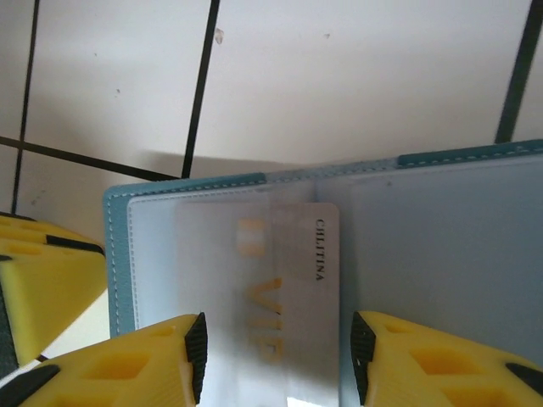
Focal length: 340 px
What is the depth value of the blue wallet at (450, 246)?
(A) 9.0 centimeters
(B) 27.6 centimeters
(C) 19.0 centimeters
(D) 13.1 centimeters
(A)
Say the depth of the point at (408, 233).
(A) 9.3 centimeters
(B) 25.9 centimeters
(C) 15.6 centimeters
(A)
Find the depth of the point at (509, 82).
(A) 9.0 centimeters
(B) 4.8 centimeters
(A)
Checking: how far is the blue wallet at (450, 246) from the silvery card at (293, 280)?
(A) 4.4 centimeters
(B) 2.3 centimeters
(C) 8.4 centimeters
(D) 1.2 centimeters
(A)
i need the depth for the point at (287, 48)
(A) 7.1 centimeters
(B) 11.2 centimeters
(B)
